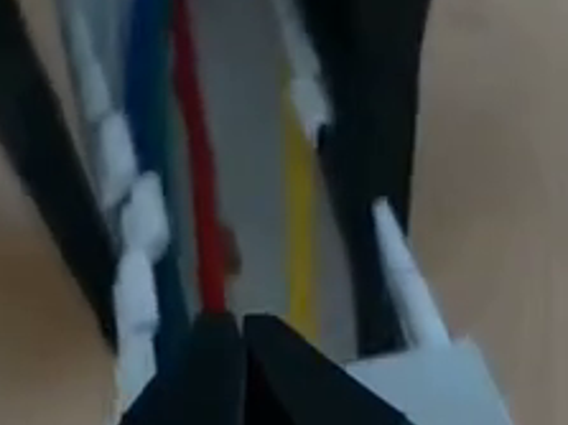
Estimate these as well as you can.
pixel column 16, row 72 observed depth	13.0 centimetres
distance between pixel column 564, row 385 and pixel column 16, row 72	11.0 centimetres
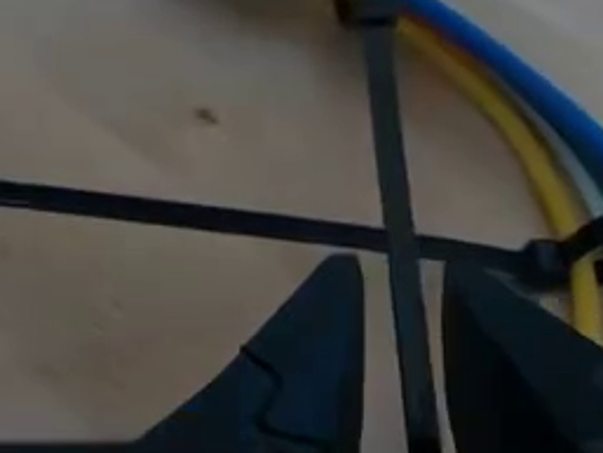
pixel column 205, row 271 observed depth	15.4 centimetres
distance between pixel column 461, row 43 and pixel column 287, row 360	11.8 centimetres
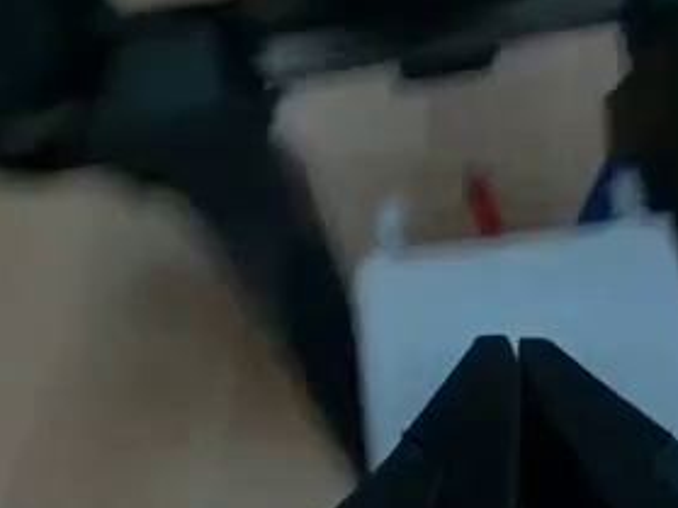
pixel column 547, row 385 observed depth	8.6 centimetres
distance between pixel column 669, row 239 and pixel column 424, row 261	3.9 centimetres
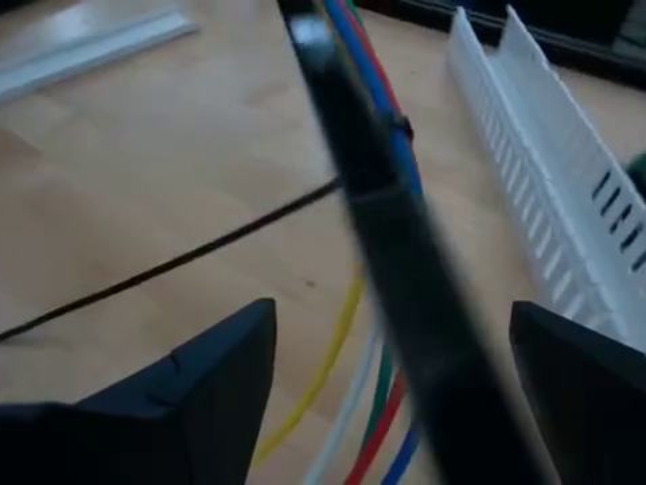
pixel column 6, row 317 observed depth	25.1 centimetres
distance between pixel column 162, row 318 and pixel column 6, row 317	8.7 centimetres
